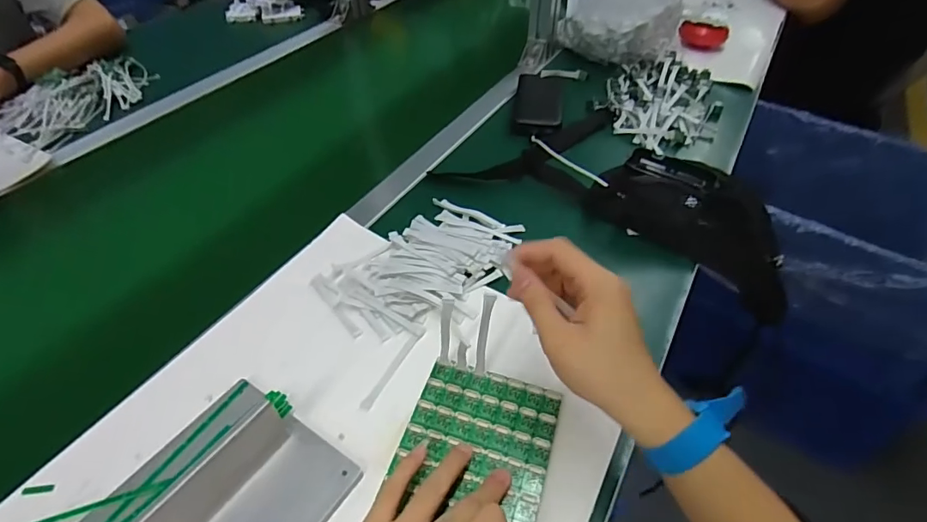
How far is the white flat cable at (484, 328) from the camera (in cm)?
39.6
